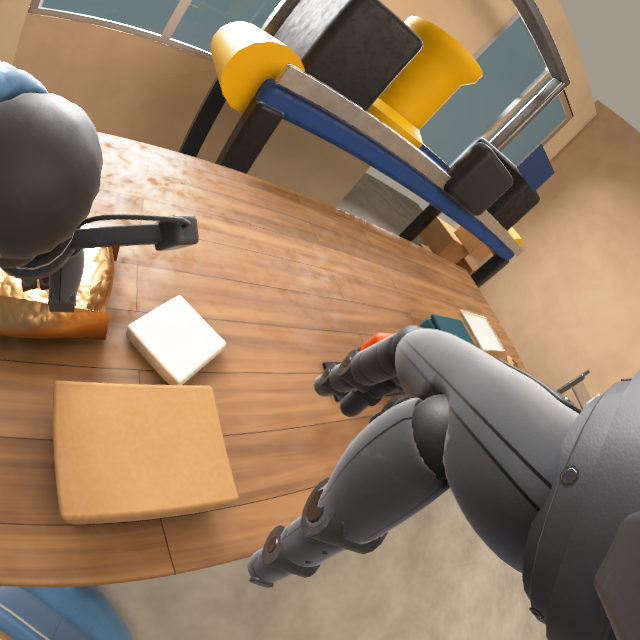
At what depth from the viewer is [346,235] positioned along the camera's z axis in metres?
0.958

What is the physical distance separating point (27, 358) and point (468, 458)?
0.423 meters

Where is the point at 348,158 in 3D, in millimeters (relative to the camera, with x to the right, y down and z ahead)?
(231, -1311, 2447)

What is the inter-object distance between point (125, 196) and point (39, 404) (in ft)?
1.356

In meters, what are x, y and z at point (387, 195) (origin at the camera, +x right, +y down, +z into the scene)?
(1.075, -1.983, 4.915)

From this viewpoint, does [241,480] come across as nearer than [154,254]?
Yes

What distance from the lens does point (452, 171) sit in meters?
1.258

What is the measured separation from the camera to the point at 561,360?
2.909 meters

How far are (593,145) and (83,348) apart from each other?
4680 mm

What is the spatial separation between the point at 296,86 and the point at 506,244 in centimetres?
172.1

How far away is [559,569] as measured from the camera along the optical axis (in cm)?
3.0

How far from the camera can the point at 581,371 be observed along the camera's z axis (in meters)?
2.712

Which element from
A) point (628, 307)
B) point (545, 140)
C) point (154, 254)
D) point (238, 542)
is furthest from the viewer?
point (545, 140)

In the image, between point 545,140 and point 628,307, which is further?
point 545,140

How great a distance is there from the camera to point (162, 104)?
1.592 m

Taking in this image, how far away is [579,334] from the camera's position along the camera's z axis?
9.095ft

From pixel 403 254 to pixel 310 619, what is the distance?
4.668 feet

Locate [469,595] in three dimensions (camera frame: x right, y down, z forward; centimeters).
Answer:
(85.1, 156.9, 127.0)

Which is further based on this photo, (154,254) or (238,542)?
(154,254)

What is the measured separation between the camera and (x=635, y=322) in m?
2.271

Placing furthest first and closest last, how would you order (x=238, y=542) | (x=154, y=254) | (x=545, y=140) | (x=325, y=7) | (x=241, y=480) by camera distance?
(x=545, y=140) > (x=325, y=7) > (x=154, y=254) > (x=241, y=480) > (x=238, y=542)

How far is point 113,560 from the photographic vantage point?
216 millimetres

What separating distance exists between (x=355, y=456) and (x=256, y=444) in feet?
1.147
